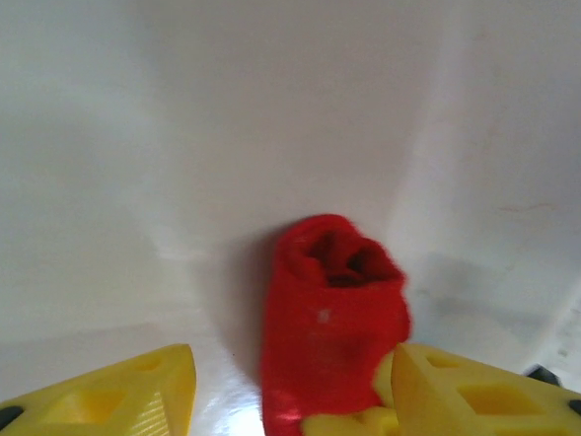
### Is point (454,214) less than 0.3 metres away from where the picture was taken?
yes

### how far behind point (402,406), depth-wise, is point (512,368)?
Point (512,368) is 0.177 metres farther back.

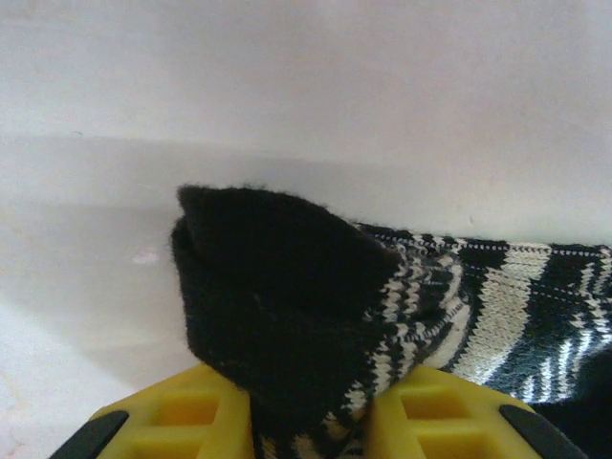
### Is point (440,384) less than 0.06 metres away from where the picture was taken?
no

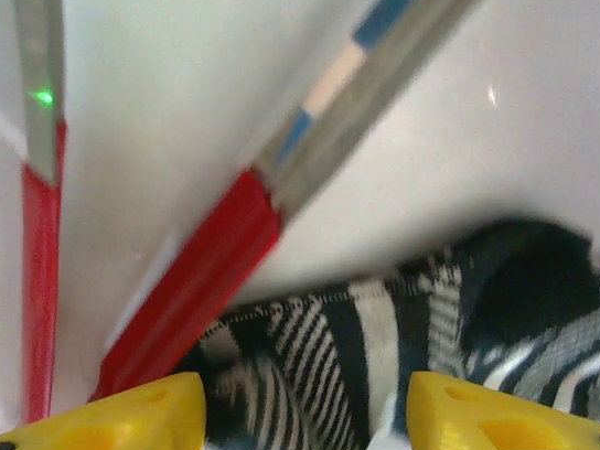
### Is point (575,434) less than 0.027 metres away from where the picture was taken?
no

